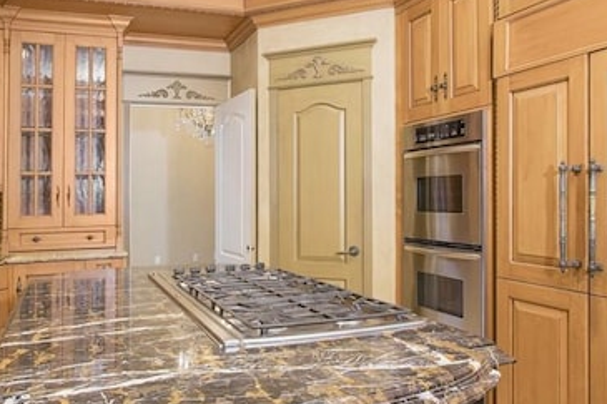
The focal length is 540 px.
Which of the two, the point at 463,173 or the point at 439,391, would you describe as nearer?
the point at 439,391

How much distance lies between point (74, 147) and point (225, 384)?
9.60ft

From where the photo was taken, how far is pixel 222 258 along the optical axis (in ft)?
13.6

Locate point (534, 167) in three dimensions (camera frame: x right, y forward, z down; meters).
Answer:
(0.98, 2.48, -0.15)

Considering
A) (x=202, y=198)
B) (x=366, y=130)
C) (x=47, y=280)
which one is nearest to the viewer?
(x=47, y=280)

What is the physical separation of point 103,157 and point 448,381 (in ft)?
10.0

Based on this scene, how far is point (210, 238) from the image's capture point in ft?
22.2

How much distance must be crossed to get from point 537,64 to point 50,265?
284 centimetres

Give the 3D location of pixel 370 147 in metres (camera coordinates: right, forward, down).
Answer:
(0.40, 3.43, -0.34)

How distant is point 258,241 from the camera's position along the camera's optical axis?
3.78m

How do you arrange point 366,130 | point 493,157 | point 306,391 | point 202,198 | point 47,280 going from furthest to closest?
point 202,198 > point 366,130 > point 493,157 > point 47,280 > point 306,391

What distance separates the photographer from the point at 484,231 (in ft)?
8.93

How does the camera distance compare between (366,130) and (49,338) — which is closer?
(49,338)

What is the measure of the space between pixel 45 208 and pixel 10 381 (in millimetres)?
2719

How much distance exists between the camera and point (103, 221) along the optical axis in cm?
359

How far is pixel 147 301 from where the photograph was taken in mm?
1748

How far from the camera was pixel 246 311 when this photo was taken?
4.98 feet

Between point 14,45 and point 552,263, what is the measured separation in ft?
10.9

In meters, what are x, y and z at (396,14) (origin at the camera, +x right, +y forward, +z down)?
(0.56, 3.37, -1.15)

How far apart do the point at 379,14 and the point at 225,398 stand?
9.63 feet

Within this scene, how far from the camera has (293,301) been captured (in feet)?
5.49

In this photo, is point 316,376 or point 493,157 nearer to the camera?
point 316,376

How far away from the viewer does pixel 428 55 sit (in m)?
3.12
